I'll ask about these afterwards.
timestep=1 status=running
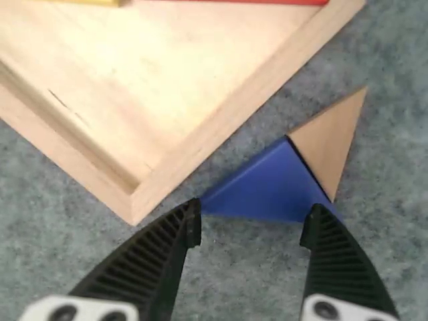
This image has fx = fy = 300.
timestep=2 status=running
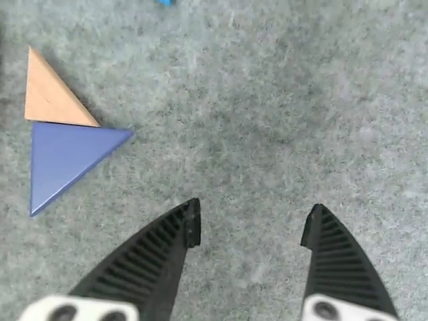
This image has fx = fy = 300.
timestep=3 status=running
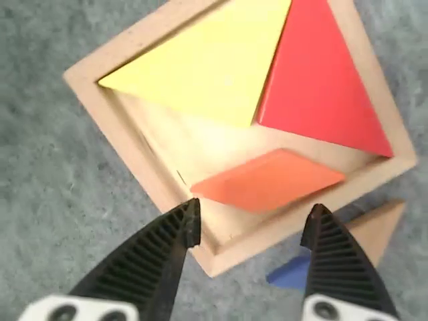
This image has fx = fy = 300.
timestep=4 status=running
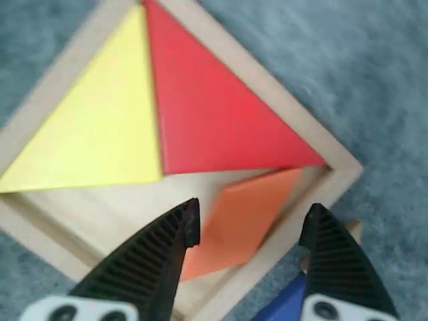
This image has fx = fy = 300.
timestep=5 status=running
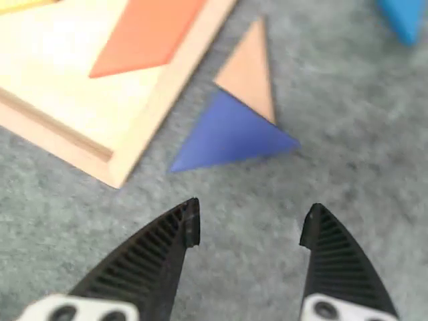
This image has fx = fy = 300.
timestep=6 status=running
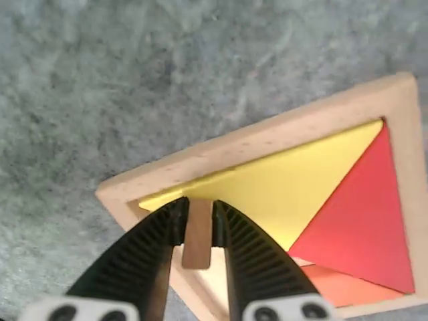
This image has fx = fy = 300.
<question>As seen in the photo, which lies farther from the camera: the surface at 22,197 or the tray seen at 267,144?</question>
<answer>The surface at 22,197</answer>
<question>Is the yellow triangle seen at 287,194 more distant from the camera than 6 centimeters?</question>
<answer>Yes</answer>
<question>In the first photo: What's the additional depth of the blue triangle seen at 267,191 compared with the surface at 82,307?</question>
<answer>Around 5.1 centimeters</answer>
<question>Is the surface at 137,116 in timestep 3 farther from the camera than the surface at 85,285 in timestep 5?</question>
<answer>Yes</answer>
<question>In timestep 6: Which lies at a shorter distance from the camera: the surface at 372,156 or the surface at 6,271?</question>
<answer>The surface at 372,156</answer>
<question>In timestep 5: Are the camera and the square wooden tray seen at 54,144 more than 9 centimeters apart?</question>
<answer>Yes</answer>
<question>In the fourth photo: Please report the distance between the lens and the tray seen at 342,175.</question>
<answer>Around 13.1 centimeters</answer>
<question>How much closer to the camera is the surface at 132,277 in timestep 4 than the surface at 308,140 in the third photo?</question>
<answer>6.4 centimeters</answer>
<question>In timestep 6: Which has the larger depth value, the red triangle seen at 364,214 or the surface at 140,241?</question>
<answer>The red triangle seen at 364,214</answer>
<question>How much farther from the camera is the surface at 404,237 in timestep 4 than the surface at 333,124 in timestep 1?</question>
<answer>3.0 centimeters</answer>
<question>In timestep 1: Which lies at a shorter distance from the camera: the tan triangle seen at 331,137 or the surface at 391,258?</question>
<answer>The tan triangle seen at 331,137</answer>
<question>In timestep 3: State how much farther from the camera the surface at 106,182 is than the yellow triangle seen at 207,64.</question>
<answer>Around 2.1 centimeters</answer>
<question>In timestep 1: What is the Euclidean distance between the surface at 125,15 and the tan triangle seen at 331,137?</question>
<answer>Around 8.9 centimeters</answer>
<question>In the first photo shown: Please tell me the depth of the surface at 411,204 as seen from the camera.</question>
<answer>Around 13.8 centimeters</answer>
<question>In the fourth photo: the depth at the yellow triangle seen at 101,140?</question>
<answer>Around 12.2 centimeters</answer>
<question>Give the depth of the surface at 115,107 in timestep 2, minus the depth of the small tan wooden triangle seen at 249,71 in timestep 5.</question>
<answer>2.3 centimeters</answer>
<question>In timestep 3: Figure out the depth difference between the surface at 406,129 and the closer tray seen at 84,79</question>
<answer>Around 2.2 centimeters</answer>
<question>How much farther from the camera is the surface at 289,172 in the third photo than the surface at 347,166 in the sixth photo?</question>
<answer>3.5 centimeters</answer>
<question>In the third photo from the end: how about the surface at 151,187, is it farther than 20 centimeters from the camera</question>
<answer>No</answer>
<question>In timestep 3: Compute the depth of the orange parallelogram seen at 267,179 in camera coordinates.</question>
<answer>Around 14.7 centimeters</answer>
